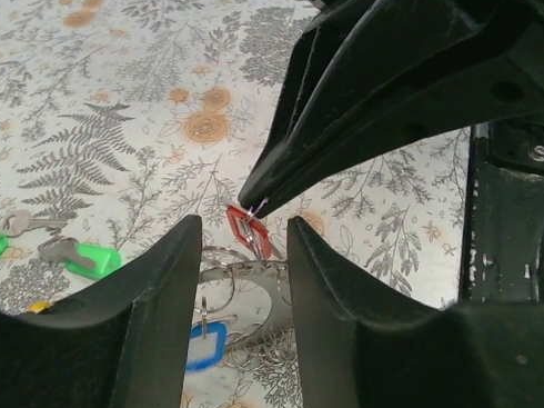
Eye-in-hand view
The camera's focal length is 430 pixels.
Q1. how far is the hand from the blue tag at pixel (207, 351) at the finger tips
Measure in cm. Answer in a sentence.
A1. From the end effector fingertips to the blue tag at pixel (207, 351) it is 15.9 cm.

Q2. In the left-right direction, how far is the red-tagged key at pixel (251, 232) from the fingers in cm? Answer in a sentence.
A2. Measured left/right from the fingertips, the red-tagged key at pixel (251, 232) sits 0.3 cm to the right.

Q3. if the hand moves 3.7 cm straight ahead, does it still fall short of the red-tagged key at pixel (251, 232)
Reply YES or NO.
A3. NO.

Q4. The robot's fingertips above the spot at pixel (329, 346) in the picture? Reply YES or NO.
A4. YES.

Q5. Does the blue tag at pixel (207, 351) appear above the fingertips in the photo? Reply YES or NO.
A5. NO.

